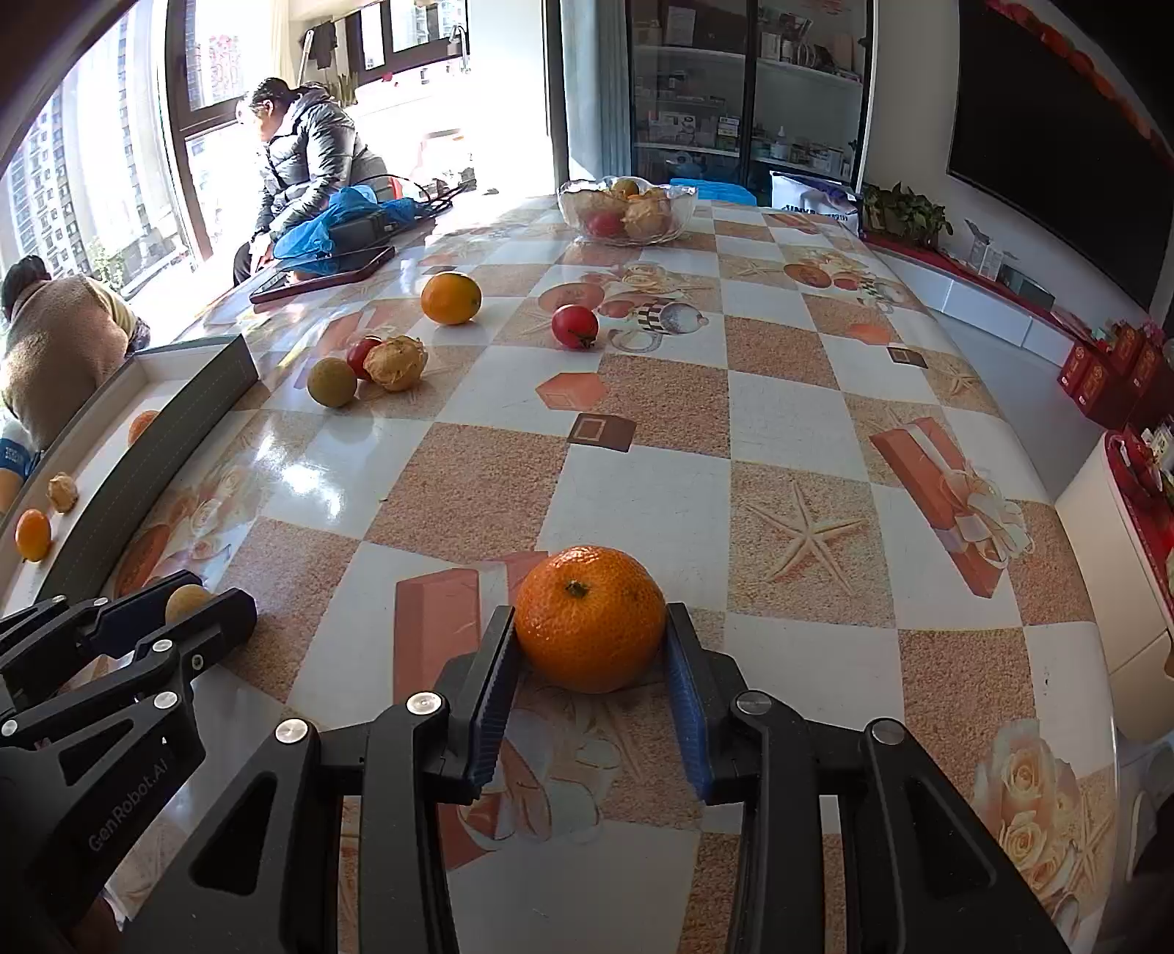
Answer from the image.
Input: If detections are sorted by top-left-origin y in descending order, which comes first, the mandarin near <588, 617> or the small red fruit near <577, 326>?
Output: The mandarin.
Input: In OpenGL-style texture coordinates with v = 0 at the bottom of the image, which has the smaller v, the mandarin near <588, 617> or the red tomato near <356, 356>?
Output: The mandarin.
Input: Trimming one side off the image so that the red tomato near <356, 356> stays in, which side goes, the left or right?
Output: Right.
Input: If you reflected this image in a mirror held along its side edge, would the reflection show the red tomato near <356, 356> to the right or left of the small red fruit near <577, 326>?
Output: Right.
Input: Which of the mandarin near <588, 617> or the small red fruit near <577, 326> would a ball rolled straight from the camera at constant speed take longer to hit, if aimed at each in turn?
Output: The small red fruit.
